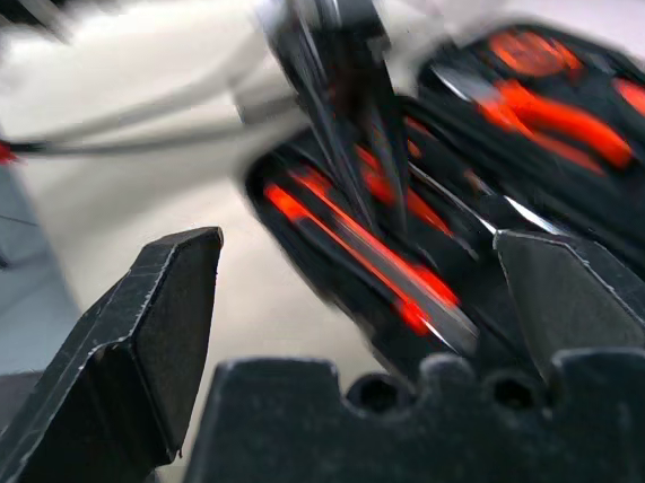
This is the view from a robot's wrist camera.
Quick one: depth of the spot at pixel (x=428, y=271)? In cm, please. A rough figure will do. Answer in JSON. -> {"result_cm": 21}
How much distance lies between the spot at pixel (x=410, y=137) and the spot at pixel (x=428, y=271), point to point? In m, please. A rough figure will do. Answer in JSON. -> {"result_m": 0.09}
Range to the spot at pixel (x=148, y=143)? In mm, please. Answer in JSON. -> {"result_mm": 313}
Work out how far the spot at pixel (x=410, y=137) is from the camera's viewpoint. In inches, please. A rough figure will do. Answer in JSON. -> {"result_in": 11}
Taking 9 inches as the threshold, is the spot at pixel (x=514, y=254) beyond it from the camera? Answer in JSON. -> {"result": false}
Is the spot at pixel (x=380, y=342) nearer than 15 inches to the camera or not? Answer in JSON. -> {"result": true}
